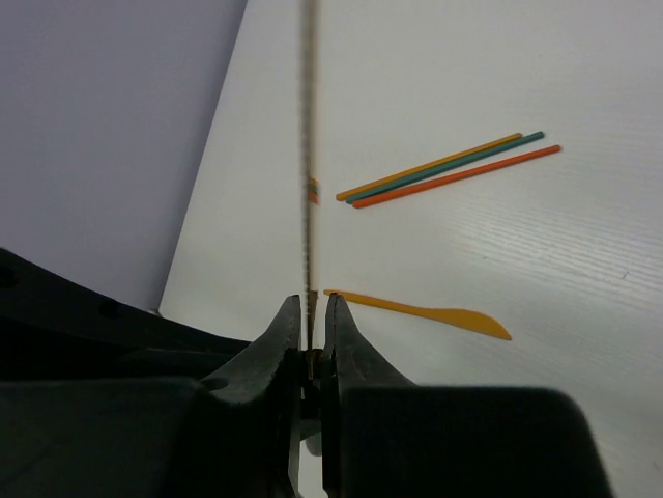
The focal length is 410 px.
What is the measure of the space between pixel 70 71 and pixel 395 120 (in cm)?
49.8

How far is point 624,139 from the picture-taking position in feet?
0.793

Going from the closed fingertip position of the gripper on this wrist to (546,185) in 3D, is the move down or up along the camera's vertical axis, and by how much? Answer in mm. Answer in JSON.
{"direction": "up", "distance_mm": 64}

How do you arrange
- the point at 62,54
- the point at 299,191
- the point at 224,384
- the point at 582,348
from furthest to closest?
the point at 62,54
the point at 299,191
the point at 582,348
the point at 224,384

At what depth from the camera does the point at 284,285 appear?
46.6 cm

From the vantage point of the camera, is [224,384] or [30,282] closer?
[224,384]

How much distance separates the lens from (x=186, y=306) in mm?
650

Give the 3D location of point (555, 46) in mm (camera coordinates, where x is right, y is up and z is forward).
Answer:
(155, 143, 282)

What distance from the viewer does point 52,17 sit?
21.78 inches

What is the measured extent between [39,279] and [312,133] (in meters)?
0.359

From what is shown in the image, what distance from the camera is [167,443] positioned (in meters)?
0.030

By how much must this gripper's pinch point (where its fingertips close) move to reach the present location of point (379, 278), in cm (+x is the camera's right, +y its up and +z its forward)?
(4.6, -0.4, 21.5)

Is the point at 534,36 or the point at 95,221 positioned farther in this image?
the point at 95,221

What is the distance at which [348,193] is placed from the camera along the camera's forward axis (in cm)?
40.9

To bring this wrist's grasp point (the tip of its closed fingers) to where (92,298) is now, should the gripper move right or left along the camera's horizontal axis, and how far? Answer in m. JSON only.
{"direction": "left", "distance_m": 0.079}

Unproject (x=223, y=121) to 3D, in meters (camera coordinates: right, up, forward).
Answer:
(-0.179, 0.211, 0.663)

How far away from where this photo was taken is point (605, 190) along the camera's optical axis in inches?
9.63

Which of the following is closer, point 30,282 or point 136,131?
point 30,282

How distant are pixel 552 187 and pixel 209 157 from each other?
55.6cm

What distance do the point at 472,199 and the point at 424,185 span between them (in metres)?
0.046

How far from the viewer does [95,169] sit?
24.96 inches

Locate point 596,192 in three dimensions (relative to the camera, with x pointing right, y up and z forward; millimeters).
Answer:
(161, 37, 248)

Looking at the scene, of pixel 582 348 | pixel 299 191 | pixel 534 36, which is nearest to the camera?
pixel 582 348

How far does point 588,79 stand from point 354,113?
8.69 inches

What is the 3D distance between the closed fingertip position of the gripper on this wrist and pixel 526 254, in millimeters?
184

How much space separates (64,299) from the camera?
0.136 meters

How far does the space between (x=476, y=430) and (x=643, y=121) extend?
281mm
